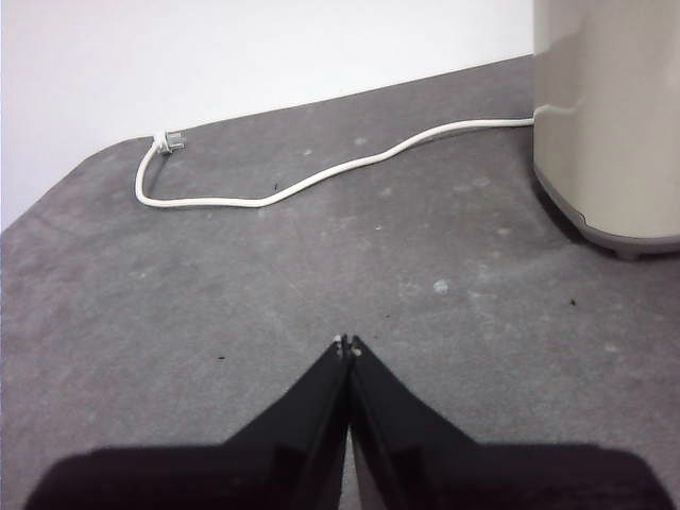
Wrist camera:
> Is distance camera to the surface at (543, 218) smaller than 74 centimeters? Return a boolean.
true
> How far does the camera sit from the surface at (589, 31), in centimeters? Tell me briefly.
Along the camera's viewing axis, the surface at (589, 31) is 24.7 centimeters out.
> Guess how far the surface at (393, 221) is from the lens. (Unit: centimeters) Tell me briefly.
Measured from the camera, the surface at (393, 221) is 40.0 centimeters away.
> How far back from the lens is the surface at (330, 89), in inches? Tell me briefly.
Relative to the camera, the surface at (330, 89) sits at a depth of 28.5 inches.
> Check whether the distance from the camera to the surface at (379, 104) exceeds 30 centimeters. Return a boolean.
true
